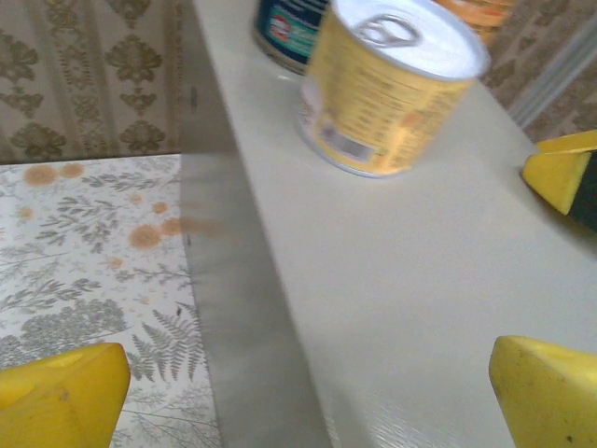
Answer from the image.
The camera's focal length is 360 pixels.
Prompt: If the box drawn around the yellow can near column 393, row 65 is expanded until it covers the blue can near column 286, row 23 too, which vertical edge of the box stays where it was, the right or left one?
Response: right

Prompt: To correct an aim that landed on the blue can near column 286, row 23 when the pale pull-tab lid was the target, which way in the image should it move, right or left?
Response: right

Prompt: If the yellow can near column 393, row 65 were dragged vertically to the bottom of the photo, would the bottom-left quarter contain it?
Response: no

